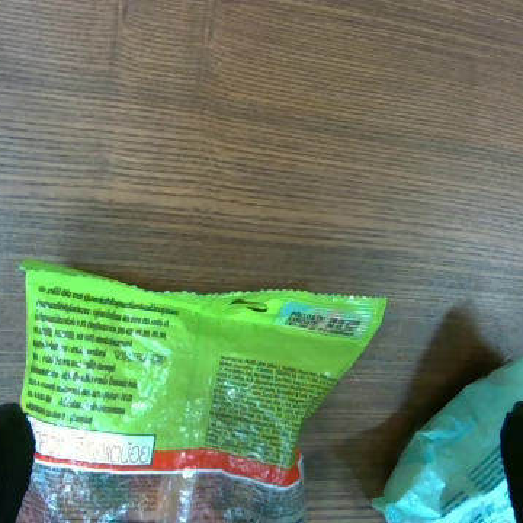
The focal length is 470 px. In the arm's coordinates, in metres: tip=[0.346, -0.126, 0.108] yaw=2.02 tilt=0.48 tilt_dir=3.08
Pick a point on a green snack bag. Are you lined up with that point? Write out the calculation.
Green snack bag: at (179, 379)
Going straight down, the gripper lands at: (209, 340)
Gap right in the picture ~ -0.011 m
Gap up in the picture ~ -0.014 m
Picture right, in the arm's axes = (cos(yaw), sin(yaw)) = (cos(2.02), sin(2.02)) = (-0.434, 0.901)
Picture up, in the arm's axes = (-sin(yaw), cos(yaw)) = (-0.901, -0.434)
Move = gap right * picture right + gap up * picture up = -0.011 * (-0.434, 0.901) + (-0.014) * (-0.901, -0.434) = (0.017, -0.004) m
Target = tip + move = (0.346, -0.126) + (0.017, -0.004) = (0.363, -0.130) m
Length of the move = sqrt(0.017**2 + (-0.004)**2) = 0.017 m
Lined up (within 0.02 m)? 0.017 < 0.02, so yes
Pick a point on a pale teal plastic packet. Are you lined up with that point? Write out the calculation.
Pale teal plastic packet: at (448, 485)
Going straight down, the gripper lands at: (209, 340)
Gap right in the picture ~ 0.109 m
Gap up in the picture ~ -0.071 m
Picture right, in the arm's axes = (cos(yaw), sin(yaw)) = (cos(2.02), sin(2.02)) = (-0.434, 0.901)
Picture up, in the arm's axes = (-sin(yaw), cos(yaw)) = (-0.901, -0.434)
Move = gap right * picture right + gap up * picture up = 0.109 * (-0.434, 0.901) + (-0.071) * (-0.901, -0.434) = (0.017, 0.129) m
Target = tip + move = (0.346, -0.126) + (0.017, 0.129) = (0.363, 0.003) m
Length of the move = sqrt(0.017**2 + 0.129**2) = 0.130 m
Lined up (within 0.02 m)? 0.130 >= 0.02, so no
